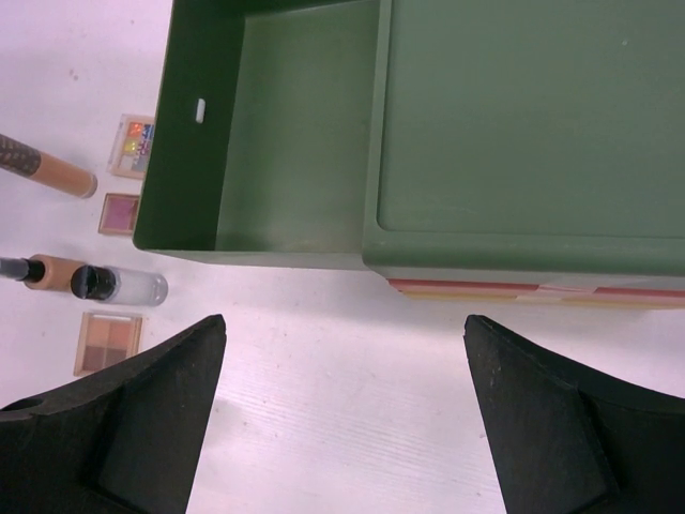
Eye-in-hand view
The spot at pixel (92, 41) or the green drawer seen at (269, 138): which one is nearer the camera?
It looks like the green drawer seen at (269, 138) is nearer.

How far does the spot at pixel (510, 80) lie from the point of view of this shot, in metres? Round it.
Roughly 0.17 metres.

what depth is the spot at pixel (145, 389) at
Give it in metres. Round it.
That's 0.09 metres.

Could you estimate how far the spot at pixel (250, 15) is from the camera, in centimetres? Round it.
Roughly 29 centimetres.

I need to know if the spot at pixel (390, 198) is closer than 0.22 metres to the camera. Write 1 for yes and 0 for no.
1

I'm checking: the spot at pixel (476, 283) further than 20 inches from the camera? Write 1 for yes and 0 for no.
0

